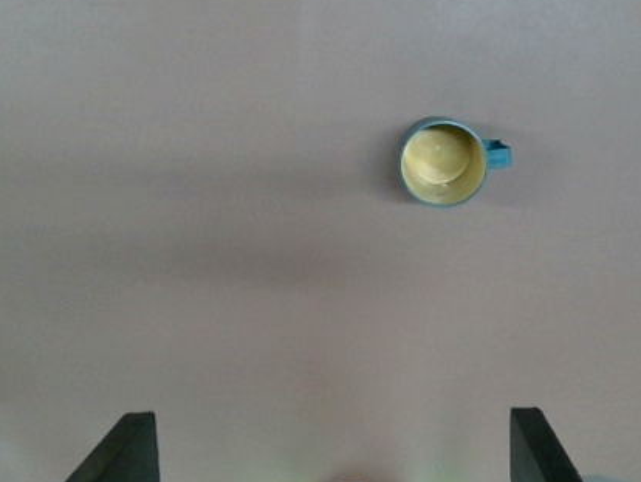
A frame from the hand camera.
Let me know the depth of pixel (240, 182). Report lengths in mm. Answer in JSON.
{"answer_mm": 670}
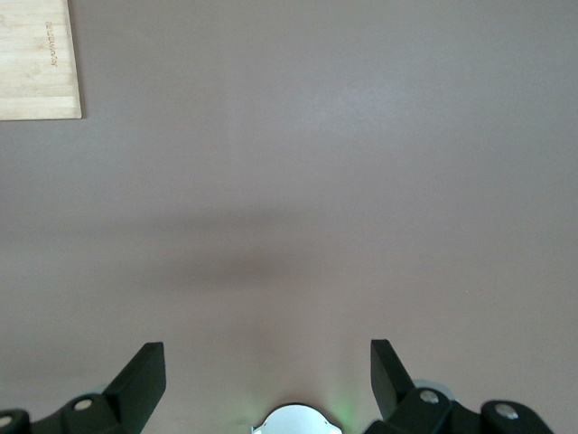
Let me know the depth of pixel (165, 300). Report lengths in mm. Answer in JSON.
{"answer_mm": 683}
